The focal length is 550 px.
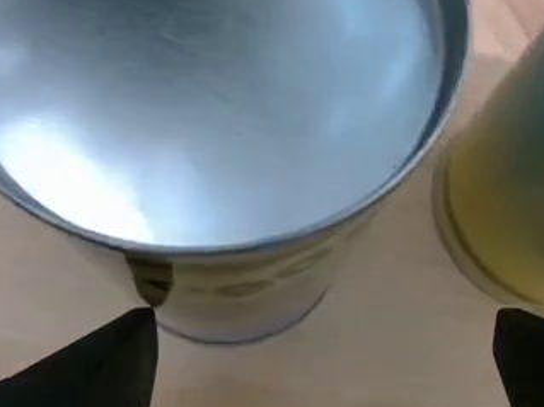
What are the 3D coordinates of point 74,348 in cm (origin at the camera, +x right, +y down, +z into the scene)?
(-3.0, 2.2, 8.4)

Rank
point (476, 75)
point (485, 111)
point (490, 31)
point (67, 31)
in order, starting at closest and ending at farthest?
point (67, 31) → point (485, 111) → point (476, 75) → point (490, 31)

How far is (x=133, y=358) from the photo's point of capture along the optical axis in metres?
0.090

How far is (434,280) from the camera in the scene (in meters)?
0.169

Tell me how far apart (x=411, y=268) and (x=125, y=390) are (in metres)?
0.107

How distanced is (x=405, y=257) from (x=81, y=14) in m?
0.116

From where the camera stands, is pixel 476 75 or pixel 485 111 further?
pixel 476 75

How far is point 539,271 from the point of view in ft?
0.453

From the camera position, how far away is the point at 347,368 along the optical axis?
0.522 ft

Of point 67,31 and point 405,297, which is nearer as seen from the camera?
point 67,31

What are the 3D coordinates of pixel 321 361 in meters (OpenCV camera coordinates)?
(0.015, 0.047, 0.160)

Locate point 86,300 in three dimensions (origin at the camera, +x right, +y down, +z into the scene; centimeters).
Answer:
(-5.5, 2.9, 16.3)

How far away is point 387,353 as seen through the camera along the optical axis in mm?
161

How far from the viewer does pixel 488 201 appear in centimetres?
14.1

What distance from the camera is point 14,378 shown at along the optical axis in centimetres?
7.3

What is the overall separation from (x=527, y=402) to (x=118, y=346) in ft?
0.228

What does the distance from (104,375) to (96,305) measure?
0.089m

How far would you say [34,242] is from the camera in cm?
16.8

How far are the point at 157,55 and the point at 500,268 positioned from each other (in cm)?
10.7

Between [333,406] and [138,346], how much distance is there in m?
0.082

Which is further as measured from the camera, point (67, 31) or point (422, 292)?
point (422, 292)

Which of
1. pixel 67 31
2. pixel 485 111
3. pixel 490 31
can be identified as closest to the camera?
pixel 67 31

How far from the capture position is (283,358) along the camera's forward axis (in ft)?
0.524
